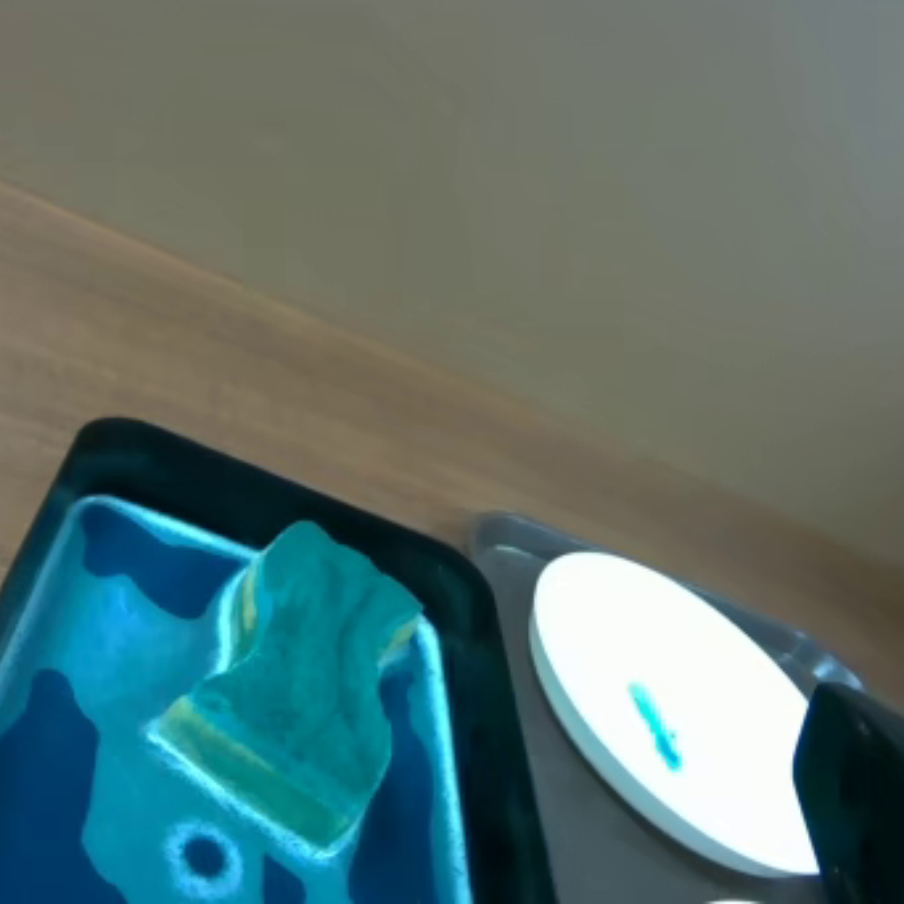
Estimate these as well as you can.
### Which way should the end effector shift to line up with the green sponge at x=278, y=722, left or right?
left

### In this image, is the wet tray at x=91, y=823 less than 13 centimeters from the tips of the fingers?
no

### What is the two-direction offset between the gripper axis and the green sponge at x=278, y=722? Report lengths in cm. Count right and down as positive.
(-3.0, 14.0)

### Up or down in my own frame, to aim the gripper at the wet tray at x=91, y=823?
down

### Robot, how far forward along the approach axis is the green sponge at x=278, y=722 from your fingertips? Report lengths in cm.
14.2

